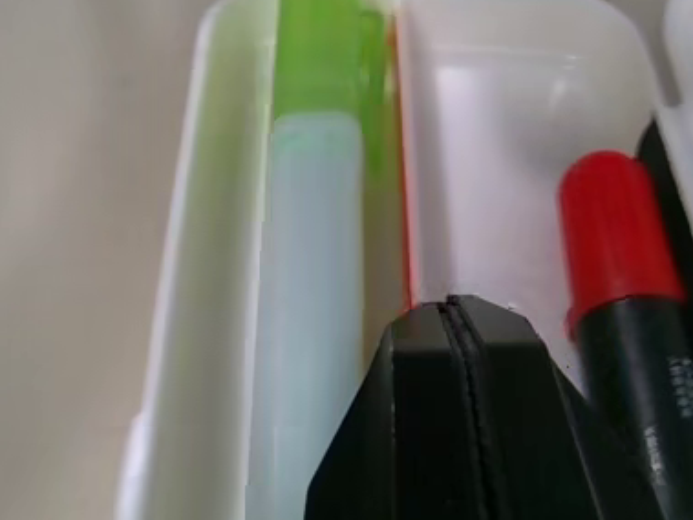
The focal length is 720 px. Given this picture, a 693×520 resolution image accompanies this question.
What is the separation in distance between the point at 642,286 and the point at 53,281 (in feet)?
0.33

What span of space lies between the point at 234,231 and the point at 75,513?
0.181ft

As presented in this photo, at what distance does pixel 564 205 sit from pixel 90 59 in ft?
0.34

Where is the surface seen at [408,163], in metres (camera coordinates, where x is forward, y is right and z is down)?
(0.137, 0.012, -0.018)

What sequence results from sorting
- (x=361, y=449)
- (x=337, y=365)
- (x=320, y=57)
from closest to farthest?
(x=361, y=449) → (x=337, y=365) → (x=320, y=57)

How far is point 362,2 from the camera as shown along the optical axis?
0.15m

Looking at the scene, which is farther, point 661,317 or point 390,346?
point 661,317

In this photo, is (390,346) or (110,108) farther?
(110,108)

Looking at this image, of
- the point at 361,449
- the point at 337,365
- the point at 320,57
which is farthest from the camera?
the point at 320,57

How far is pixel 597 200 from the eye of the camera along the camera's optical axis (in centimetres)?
12.8

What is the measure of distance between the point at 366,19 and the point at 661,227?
71mm

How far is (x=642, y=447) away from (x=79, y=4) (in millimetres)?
151

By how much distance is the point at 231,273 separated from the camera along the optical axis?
13.2cm

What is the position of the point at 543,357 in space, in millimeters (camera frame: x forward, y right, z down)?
(75, 21, 10)

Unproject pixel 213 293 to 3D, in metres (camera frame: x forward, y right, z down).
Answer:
(0.127, -0.023, 0.006)

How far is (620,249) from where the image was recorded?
121mm

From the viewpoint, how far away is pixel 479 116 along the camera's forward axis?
151 mm

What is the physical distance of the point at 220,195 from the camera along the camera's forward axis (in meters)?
0.14

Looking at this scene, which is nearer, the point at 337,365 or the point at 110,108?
the point at 337,365

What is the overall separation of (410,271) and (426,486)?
0.229ft

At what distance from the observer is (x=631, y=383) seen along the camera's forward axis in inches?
4.35

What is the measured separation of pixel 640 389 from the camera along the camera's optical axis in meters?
0.11

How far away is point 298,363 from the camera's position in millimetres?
106
